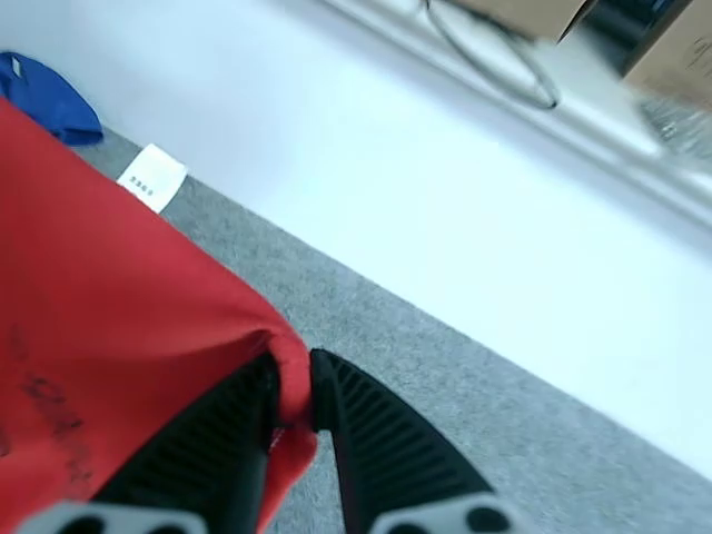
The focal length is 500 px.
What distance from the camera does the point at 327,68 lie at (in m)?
0.411

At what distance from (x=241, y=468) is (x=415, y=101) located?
1.167 ft

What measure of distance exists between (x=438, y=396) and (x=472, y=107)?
264 mm

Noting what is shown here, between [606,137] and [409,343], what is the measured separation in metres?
0.257

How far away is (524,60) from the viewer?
0.368m

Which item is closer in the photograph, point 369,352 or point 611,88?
point 611,88

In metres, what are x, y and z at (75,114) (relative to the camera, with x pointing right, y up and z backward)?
(-0.280, 0.152, -0.521)

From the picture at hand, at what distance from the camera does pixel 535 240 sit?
430mm

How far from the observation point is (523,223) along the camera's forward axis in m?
0.424

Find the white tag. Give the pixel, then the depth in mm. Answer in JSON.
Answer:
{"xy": [150, 176], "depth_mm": 528}

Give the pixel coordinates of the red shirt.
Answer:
(99,300)

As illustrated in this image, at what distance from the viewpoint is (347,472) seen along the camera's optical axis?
3.52 inches

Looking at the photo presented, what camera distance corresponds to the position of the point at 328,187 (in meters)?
0.482

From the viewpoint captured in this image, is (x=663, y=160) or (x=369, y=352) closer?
(x=663, y=160)

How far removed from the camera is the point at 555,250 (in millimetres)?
429

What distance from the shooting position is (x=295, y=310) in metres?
0.484

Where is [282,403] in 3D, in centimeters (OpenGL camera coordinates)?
(-1.5, -3.2, -11.6)

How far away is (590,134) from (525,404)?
0.918 feet
